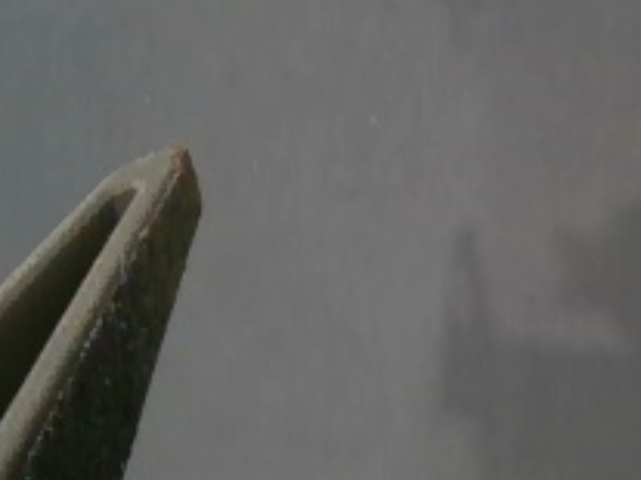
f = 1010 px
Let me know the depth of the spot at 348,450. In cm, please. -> 34.8 cm
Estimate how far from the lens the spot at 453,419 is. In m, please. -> 0.335 m
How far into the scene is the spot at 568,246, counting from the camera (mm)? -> 320 mm
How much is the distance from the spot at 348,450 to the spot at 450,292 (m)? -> 0.065 m
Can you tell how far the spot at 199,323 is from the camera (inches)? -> 14.3 in
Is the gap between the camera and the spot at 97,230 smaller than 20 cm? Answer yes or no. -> yes
